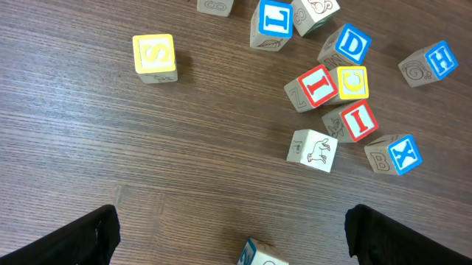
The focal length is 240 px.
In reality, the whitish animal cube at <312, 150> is 3.9 cm wide.
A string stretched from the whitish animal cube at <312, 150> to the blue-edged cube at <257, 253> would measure 9.3 cm.
